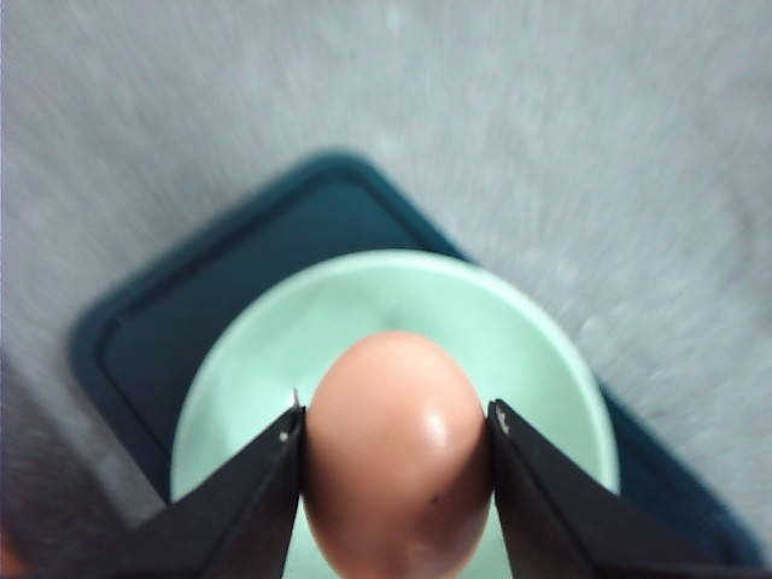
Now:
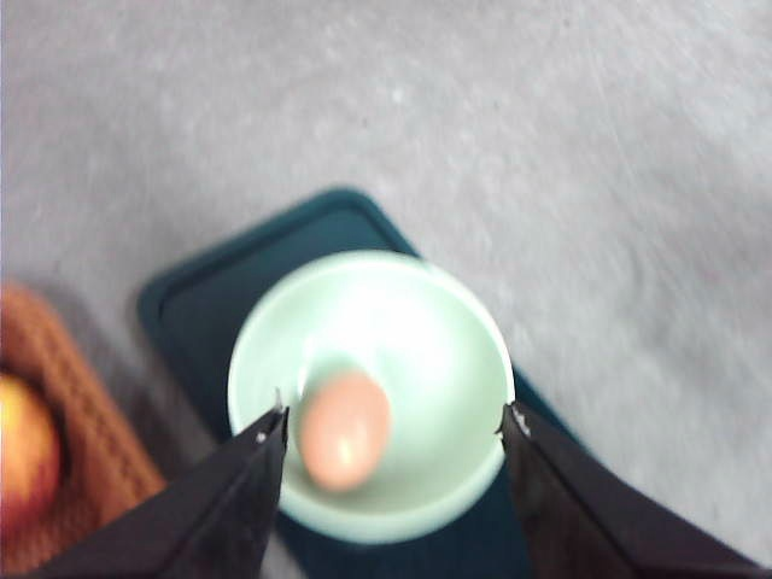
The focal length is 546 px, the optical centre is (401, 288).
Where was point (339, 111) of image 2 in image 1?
[318, 49]
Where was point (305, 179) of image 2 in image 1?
[281, 146]
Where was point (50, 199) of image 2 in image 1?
out of view
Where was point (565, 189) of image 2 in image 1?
[632, 118]
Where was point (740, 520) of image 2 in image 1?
out of view
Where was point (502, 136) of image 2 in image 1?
[539, 56]
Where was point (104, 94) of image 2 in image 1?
[14, 67]
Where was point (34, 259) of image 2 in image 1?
out of view
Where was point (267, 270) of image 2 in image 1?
[239, 279]
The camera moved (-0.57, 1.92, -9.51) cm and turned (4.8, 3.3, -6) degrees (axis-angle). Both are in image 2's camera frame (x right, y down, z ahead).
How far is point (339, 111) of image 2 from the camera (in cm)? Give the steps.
In image 1: (318, 49)
Lens distortion: small
Corrected for the turn = (318, 49) rotated by (-4.8, -3.3, 6) degrees = (311, 91)
Disparity in x = 311 - 339 = -28 px
Pixels from centre = 311 - 401 = -90 px
Depth = (focal length * move right - pixels from centre * move ahead) / disparity = (546 * (-0.57) - (-90) * (-9.51)) / (-28) = (-311.22 - 855.9) / (-28) = -1167.12 / (-28) = 41.7 cm
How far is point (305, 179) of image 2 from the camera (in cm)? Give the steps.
In image 1: (281, 146)
Lens distortion: small
Corrected for the turn = (281, 146) rotated by (-4.8, -3.3, 6) degrees = (263, 179)
Disparity in x = 263 - 305 = -42 px
Pixels from centre = 263 - 401 = -138 px
Depth = (focal length * move right - pixels from centre * move ahead) / disparity = (546 * (-0.57) - (-138) * (-9.51)) / (-42) = (-311.22 - 1312.38) / (-42) = -1623.6 / (-42) = 38.7 cm
